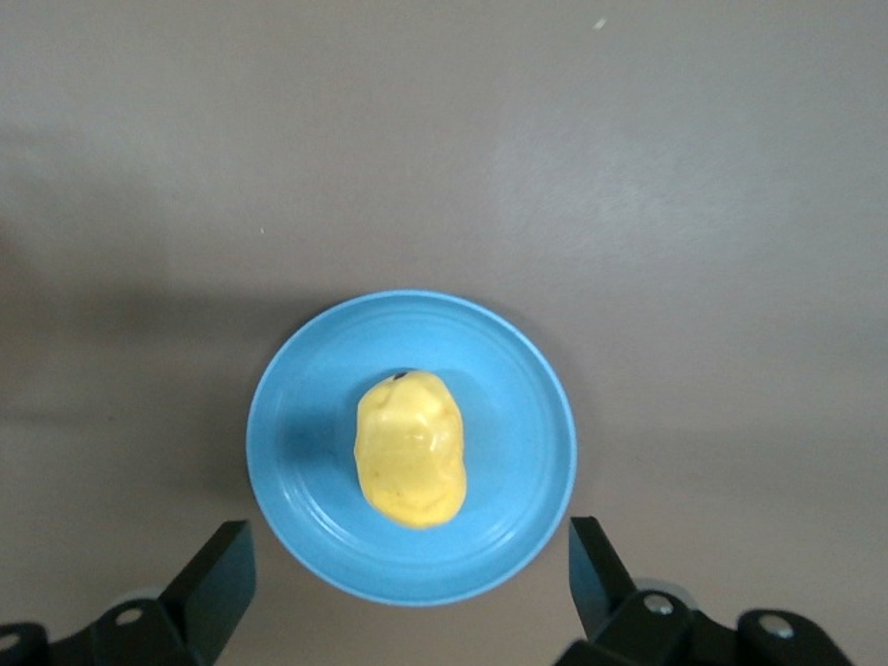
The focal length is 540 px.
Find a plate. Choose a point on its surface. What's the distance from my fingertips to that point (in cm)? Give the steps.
Where the fingertips would meet: pixel (411, 530), depth: about 16.4 cm
Plate: pixel (504, 385), depth: about 31.8 cm
Ahead = object depth - fingertip depth = 31.8 - 16.4 = 15.4 cm
Right of the fingertips: about 4.5 cm
Down from the fingertips: about -3.0 cm
Straight-line distance = sqrt(ahead^2 + right^2 + down^2) = sqrt(15.4^2 + 4.5^2 + (-3.0)^2) = 16.3 cm
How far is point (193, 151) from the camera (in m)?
0.319
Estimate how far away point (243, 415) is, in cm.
34.1
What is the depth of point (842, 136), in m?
0.302
